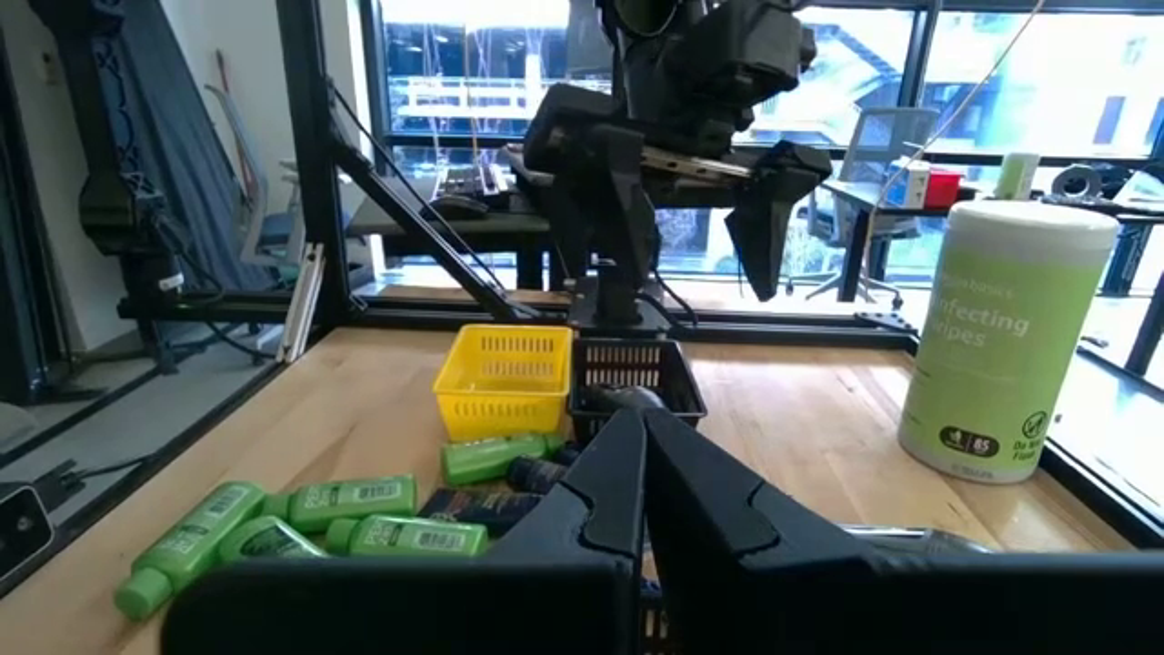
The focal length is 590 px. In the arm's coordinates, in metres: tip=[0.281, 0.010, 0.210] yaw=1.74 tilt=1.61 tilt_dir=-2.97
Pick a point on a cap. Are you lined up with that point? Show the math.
Cap: at (142, 592)
Going straight down, the gripper lands: below the picture
Error right in the picture: about -0.253 m
Error up in the picture: about 0.160 m
Picture right, in the arm's axes = (cos(yaw), sin(yaw)) = (cos(1.74), sin(1.74)) = (-0.168, 0.986)
Picture up, in the arm's axes = (-sin(yaw), cos(yaw)) = (-0.986, -0.168)
Move = error right * picture right + error up * picture up = -0.253 * (-0.168, 0.986) + 0.160 * (-0.986, -0.168) = (-0.115, -0.276) m
New position = tip + move = (0.281, 0.010) + (-0.115, -0.276) = (0.166, -0.266) m
Length of the move = sqrt((-0.115)^2 + (-0.276)^2) = 0.299 m
Lined up (within 0.02 m)? 0.299 >= 0.02, so no
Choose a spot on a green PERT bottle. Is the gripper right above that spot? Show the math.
Green PERT bottle: at (179, 557)
Going straight down, the gripper lands: below the picture
Error right in the picture: about -0.247 m
Error up in the picture: about 0.181 m
Picture right, in the arm's axes = (cos(yaw), sin(yaw)) = (cos(1.74), sin(1.74)) = (-0.168, 0.986)
Picture up, in the arm's axes = (-sin(yaw), cos(yaw)) = (-0.986, -0.168)
Move = error right * picture right + error up * picture up = -0.247 * (-0.168, 0.986) + 0.181 * (-0.986, -0.168) = (-0.137, -0.274) m
New position = tip + move = (0.281, 0.010) + (-0.137, -0.274) = (0.144, -0.264) m
Length of the move = sqrt((-0.137)^2 + (-0.274)^2) = 0.306 m
Lined up (within 0.02 m)? 0.306 >= 0.02, so no
